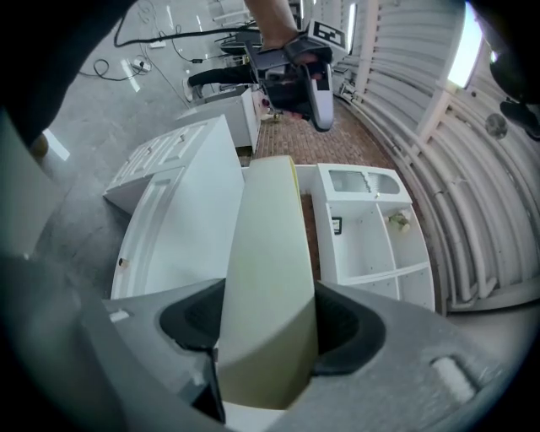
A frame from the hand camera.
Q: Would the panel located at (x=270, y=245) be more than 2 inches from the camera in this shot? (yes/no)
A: yes
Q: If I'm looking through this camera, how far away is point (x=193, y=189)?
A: 14.4 inches
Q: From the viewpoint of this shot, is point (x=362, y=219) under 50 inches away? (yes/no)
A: yes
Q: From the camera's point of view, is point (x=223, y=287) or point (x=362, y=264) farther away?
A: point (x=362, y=264)
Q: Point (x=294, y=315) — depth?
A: 3.0 inches
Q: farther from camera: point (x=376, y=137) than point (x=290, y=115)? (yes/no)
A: yes
